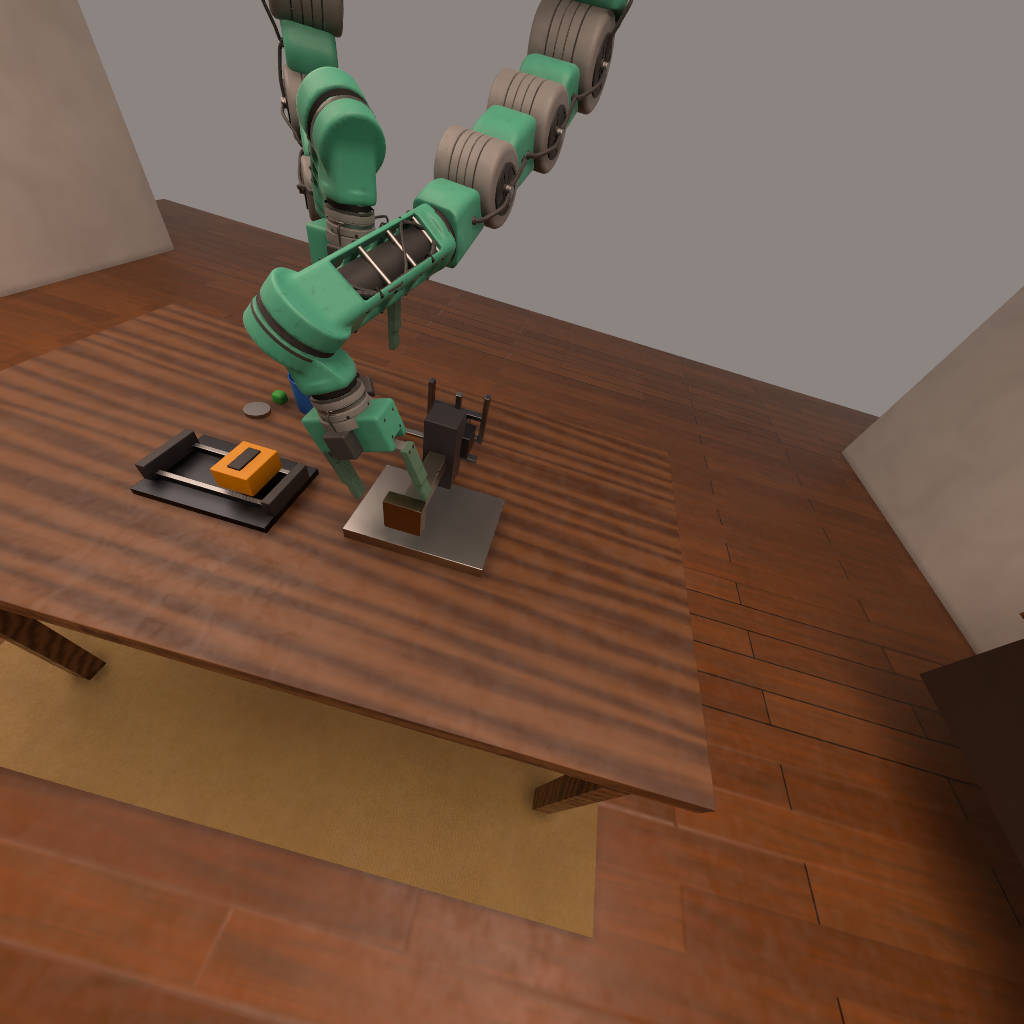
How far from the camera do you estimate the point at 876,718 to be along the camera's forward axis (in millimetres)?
1646

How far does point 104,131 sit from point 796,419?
578.8cm

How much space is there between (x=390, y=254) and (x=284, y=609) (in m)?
0.552

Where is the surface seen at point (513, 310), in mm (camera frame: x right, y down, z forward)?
(15, -2071, 3867)

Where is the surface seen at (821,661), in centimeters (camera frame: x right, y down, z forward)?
(146.8, 70.9, 178.4)

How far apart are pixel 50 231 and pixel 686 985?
4.863 metres

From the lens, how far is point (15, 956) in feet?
2.721

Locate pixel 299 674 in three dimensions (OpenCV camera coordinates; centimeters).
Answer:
(-32.0, 24.4, 56.6)

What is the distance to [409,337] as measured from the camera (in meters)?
3.042

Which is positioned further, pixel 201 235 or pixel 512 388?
pixel 201 235

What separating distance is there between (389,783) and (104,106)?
4.477m

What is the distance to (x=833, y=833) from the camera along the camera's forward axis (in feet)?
4.320

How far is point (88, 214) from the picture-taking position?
260.4 centimetres

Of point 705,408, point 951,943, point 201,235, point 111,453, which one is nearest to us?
point 111,453

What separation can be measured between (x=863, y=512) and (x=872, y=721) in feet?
5.610

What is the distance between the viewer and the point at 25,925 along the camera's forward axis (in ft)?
2.816

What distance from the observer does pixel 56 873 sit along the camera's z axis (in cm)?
91.5

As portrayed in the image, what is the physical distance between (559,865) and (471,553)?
3.419ft

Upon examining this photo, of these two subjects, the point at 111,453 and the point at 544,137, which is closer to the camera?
the point at 544,137

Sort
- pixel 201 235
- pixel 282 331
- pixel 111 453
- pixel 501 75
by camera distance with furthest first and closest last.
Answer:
pixel 201 235 > pixel 111 453 > pixel 501 75 > pixel 282 331

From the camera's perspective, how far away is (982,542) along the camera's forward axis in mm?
2133

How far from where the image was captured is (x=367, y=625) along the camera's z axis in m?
0.634

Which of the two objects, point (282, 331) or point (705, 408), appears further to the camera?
point (705, 408)
